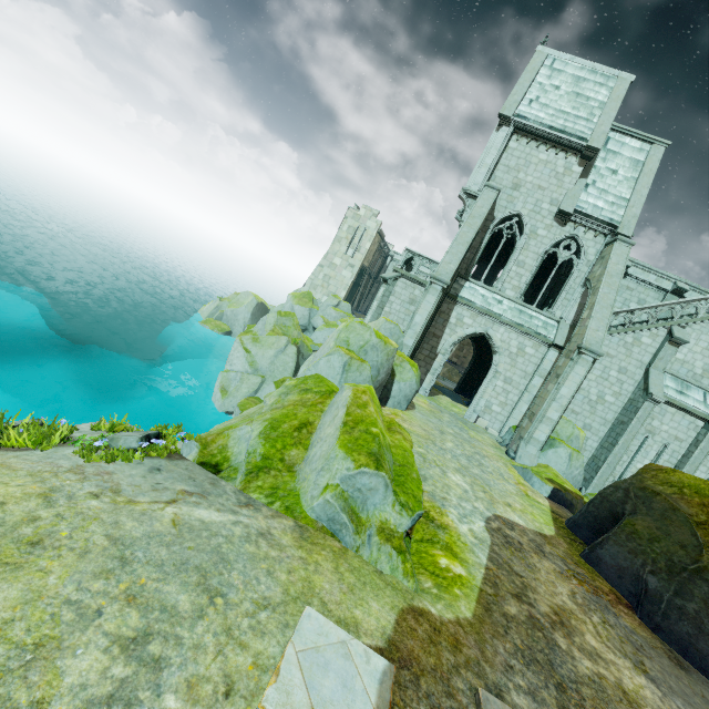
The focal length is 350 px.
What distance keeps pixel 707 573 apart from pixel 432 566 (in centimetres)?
609

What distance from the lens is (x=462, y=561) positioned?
21.0 ft

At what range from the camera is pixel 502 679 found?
13.8ft

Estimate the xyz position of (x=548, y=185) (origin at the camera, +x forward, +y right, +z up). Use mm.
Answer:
(19359, 10617, 9226)

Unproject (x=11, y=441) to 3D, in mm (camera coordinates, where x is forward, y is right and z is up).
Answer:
(4602, -4451, -1129)

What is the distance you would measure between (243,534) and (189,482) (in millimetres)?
1204

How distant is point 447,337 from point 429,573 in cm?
1569

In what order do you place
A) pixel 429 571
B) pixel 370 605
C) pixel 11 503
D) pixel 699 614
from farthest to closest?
pixel 699 614
pixel 429 571
pixel 370 605
pixel 11 503

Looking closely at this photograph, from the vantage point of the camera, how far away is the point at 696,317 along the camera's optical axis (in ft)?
61.2

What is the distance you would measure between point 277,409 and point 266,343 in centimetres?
1811

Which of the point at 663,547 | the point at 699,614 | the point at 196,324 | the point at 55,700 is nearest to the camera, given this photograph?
the point at 55,700

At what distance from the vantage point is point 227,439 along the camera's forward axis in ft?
27.6

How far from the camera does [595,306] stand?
15812 millimetres

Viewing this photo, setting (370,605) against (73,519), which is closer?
(73,519)

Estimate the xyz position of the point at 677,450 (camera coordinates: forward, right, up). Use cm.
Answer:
(1831, 1668, -495)

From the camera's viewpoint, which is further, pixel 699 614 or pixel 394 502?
pixel 699 614

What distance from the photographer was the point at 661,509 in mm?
8953

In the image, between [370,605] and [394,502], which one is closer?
[370,605]

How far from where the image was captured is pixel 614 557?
852cm

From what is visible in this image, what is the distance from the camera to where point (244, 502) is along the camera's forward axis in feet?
16.5

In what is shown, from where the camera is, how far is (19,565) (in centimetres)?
288

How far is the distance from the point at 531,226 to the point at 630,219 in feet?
15.4

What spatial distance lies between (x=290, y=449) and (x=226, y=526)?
288 centimetres
